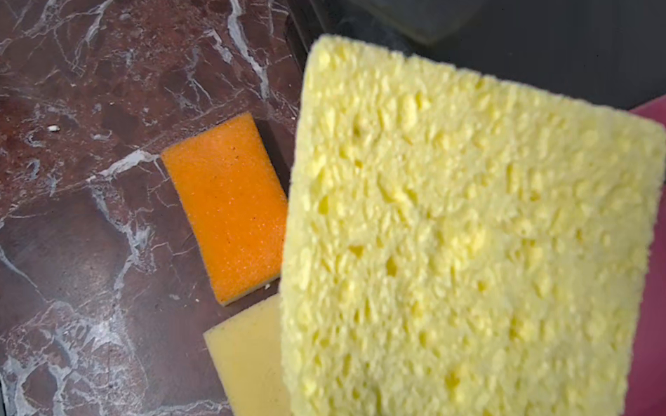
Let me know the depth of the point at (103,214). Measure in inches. About 14.0 in.
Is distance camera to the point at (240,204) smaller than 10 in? No.
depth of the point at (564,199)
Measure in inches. About 3.7 in.
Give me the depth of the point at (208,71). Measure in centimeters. About 39.0 cm.
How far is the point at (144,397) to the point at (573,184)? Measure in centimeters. About 30.8 cm.
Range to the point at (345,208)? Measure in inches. About 3.5 in.
